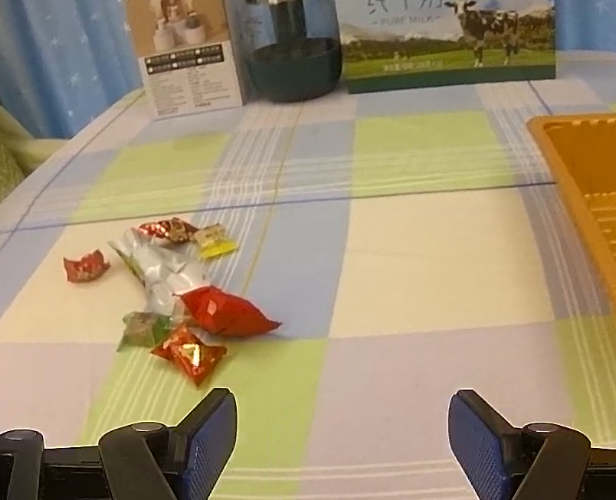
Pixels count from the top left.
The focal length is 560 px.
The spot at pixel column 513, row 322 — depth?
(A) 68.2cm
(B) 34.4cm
(B)
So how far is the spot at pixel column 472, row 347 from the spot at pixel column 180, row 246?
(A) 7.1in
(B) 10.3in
(B)
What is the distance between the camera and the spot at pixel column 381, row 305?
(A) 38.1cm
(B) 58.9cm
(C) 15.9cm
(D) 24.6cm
(A)
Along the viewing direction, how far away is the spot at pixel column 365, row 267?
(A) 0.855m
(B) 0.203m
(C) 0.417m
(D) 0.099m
(C)
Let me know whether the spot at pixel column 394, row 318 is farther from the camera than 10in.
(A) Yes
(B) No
(A)
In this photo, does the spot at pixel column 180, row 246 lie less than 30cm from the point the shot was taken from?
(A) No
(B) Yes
(A)
